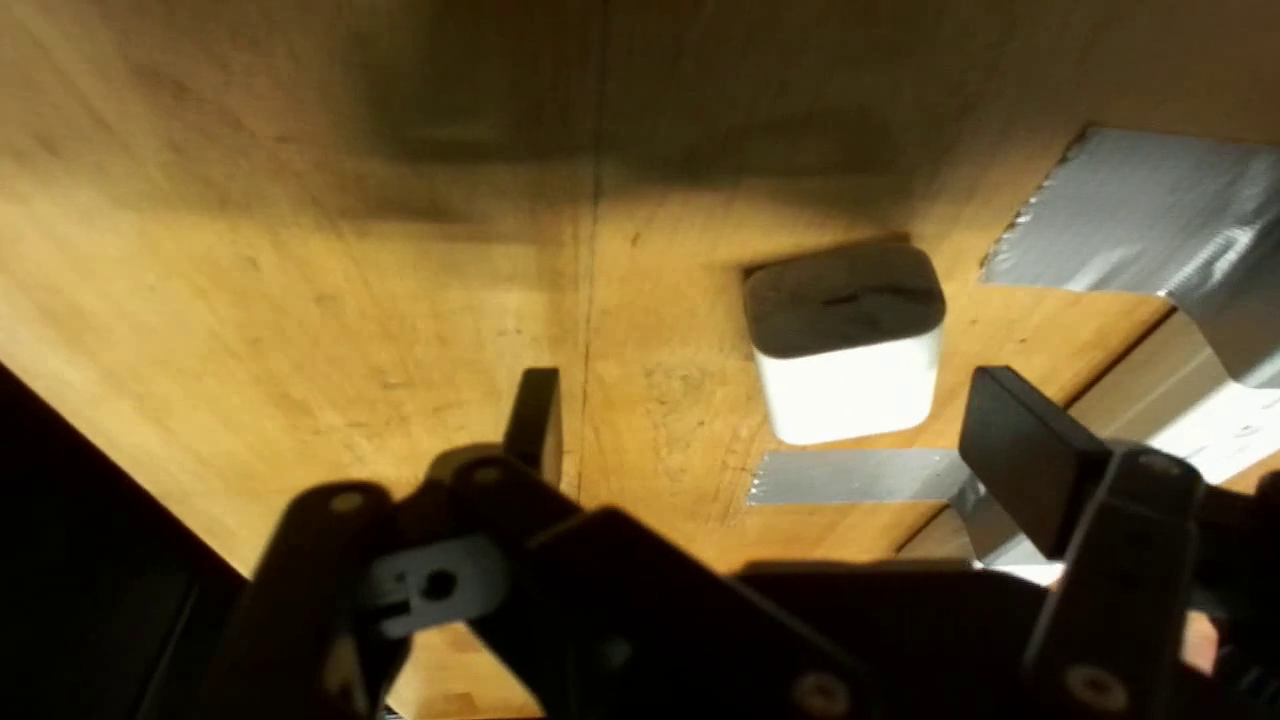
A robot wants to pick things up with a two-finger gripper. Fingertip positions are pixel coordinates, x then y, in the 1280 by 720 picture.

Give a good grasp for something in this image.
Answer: [[703, 339], [962, 299]]

